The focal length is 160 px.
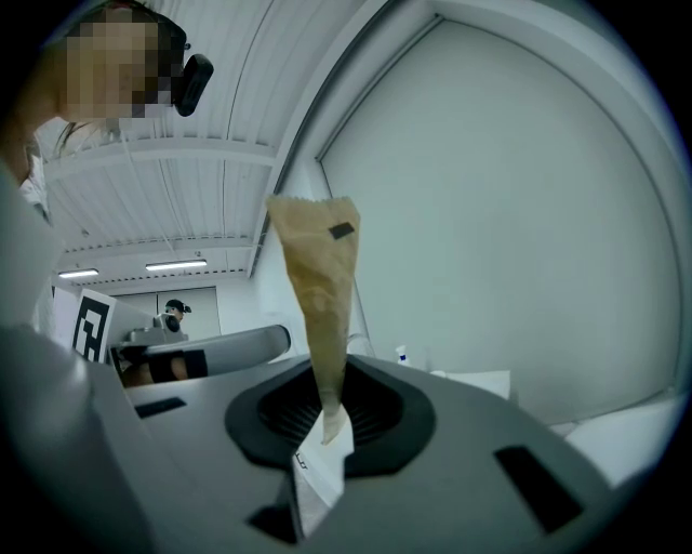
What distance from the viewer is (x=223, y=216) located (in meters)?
2.02

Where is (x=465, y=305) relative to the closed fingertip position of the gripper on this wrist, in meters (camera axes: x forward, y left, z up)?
(0.432, -0.481, -0.062)

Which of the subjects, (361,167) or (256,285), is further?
(256,285)

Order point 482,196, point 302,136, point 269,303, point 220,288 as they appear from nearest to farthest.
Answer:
point 482,196 → point 302,136 → point 269,303 → point 220,288

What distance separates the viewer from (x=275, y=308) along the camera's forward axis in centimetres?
233.0

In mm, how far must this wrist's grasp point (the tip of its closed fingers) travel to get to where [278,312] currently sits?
1816

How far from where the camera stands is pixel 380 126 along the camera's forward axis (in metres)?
0.77

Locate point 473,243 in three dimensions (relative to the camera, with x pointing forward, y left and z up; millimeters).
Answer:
(505, -483, 118)

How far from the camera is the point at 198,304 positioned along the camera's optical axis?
3.36 meters

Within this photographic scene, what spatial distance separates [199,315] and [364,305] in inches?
176.58

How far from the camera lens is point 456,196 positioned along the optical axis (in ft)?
1.74

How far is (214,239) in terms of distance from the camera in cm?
237.9

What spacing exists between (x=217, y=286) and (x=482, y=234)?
16.490 ft

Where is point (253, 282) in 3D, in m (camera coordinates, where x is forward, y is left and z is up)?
(4.241, 2.487, -0.200)

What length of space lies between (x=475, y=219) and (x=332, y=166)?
112.5 cm

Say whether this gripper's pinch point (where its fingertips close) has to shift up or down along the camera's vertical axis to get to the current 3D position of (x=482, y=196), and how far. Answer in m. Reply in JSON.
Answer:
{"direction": "up", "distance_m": 0.343}

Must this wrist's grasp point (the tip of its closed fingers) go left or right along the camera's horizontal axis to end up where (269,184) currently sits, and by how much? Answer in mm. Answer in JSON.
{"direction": "left", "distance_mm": 789}

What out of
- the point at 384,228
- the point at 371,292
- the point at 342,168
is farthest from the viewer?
the point at 342,168

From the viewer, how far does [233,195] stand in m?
1.72

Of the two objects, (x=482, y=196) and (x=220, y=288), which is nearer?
(x=482, y=196)

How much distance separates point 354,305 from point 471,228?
29.28 inches

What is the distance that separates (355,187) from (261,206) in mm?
1483

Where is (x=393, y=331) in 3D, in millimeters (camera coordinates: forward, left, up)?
(827, -269, -299)

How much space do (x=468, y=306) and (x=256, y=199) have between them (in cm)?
245.7

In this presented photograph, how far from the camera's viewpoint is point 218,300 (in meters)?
3.63

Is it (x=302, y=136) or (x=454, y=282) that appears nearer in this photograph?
(x=454, y=282)

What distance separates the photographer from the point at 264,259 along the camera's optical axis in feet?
8.98
